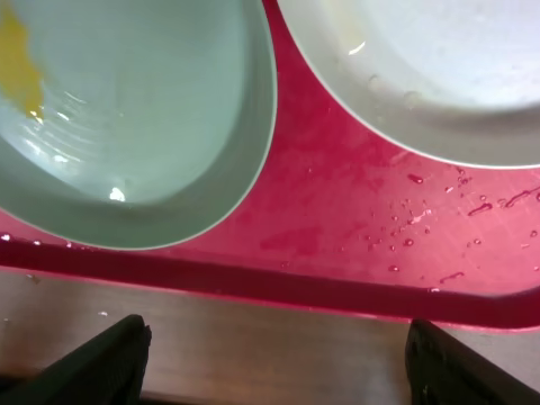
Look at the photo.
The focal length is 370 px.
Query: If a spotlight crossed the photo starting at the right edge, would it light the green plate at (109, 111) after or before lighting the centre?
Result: after
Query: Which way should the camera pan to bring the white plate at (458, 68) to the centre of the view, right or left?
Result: right
